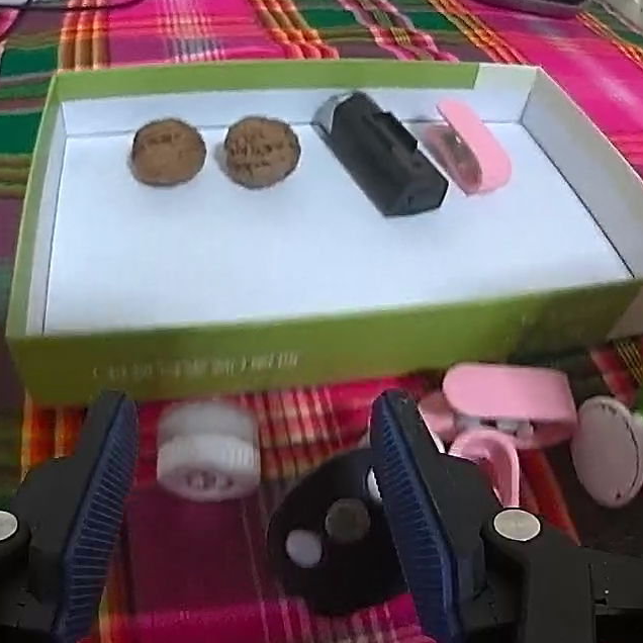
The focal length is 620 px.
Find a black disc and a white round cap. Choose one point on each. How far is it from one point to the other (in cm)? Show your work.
Black disc: at (325, 546), depth ≈ 14.2 cm
White round cap: at (205, 450), depth ≈ 14.8 cm
Offset in the image plane ≈ 3.8 cm
Depth offset = 14.8 − 14.2 = 0.6 cm
Total distance = √(offset in the image plane² + depth offset²) = √(3.8² + 0.6²) = 3.8 cm
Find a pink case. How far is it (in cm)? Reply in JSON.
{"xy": [471, 144], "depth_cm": 25.4}
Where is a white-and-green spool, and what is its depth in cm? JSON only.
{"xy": [623, 450], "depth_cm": 14.7}
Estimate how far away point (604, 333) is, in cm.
20.1
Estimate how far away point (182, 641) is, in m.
0.134
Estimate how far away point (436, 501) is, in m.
0.083
